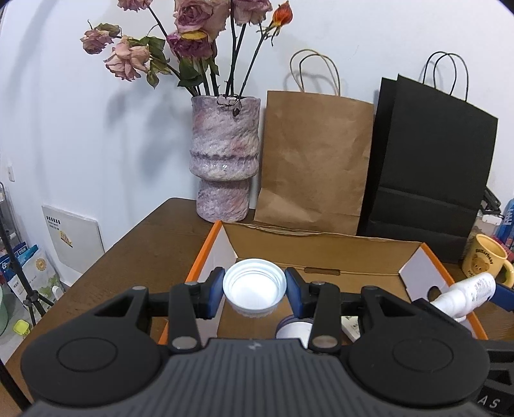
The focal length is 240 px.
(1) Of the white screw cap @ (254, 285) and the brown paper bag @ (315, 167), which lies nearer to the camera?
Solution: Going with the white screw cap.
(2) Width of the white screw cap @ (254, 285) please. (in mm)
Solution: I'd say 36 mm.
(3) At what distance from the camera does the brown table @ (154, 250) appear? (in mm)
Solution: It's about 364 mm away.
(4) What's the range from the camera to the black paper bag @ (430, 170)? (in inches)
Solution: Approximately 13 in.
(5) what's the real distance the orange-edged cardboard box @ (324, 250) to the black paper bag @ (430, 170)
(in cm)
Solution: Best guess: 24 cm.
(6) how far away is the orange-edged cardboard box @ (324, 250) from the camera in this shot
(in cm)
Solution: 34 cm or so.
